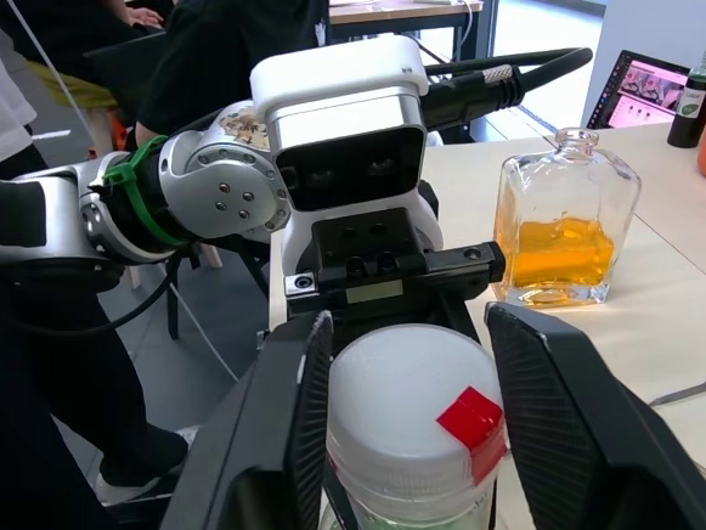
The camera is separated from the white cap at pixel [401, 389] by 3.8 inches.
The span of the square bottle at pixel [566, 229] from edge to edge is 3.9 inches.
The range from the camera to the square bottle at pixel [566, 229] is 14.3 inches.
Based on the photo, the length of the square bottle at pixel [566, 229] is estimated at 5.6 inches.
